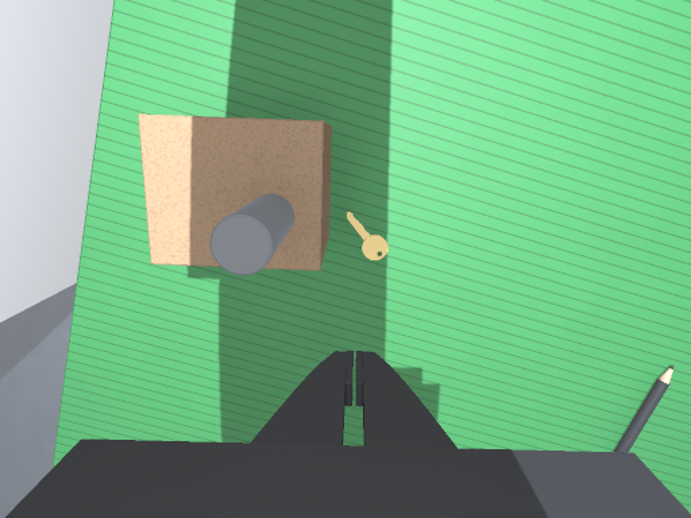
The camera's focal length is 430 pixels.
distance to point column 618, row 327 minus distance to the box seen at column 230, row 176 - 0.117 m.
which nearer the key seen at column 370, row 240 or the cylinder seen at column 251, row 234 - The cylinder.
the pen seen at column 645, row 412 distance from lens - 0.350 m.
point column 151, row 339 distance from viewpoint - 0.348 m.
